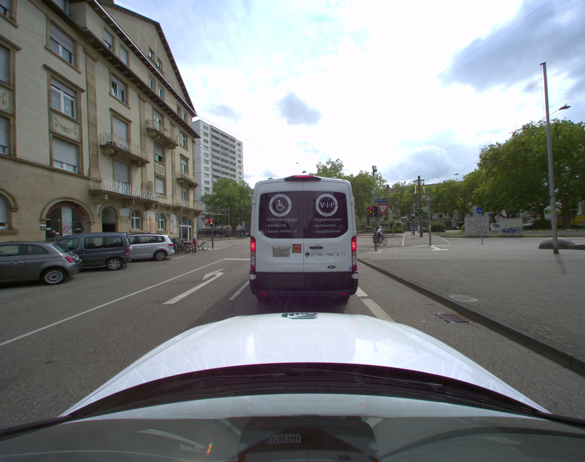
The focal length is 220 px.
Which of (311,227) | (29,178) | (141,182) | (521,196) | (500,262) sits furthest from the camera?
(521,196)

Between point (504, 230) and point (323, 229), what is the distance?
27958 millimetres

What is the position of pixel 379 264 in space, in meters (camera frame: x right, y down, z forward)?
(3.29, 1.38, 8.74)

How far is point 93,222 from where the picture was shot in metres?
15.5

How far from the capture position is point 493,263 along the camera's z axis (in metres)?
7.53

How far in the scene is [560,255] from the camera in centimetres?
819

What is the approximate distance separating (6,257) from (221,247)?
18060 mm

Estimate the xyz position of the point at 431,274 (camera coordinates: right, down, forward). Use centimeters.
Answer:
(398, 130, 648)

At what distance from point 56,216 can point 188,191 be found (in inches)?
560

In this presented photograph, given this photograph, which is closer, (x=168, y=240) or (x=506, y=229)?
(x=168, y=240)

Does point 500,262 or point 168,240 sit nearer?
point 500,262

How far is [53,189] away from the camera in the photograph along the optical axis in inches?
515

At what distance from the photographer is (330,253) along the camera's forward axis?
3.87 metres

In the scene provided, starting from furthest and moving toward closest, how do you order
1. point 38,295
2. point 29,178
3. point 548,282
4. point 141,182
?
point 141,182, point 29,178, point 38,295, point 548,282

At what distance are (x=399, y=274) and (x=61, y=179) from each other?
19487 millimetres

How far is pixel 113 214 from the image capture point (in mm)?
17650

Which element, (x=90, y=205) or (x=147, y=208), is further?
(x=147, y=208)

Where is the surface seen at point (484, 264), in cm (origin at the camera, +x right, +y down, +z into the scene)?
(650, 118, 759)

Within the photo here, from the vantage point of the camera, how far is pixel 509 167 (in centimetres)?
4391

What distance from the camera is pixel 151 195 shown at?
2128 centimetres

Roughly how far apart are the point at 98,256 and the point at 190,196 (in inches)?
840

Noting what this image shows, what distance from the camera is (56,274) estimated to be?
7.67 metres

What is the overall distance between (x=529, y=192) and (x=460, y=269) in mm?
51394
